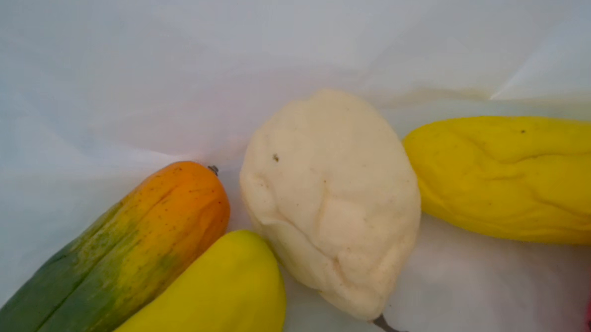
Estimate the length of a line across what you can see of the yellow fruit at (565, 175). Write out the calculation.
Real size ≈ 4.7 cm
Opposite edges: (562, 243), (568, 120)
Apparent size = √((568 - 562)² + (243 - 120)²) = 123 px
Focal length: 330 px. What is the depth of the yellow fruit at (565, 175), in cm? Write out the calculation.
Distance from the camera = focal length · real size / apparent size = 330 · 4.7 / 123 = 12.6 cm
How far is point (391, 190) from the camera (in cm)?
11.5
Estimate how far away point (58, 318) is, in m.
0.126
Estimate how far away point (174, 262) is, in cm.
13.7
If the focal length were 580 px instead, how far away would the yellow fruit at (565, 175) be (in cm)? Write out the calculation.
Distance from the camera = focal length · real size / apparent size = 580 · 4.7 / 123 = 22.2 cm
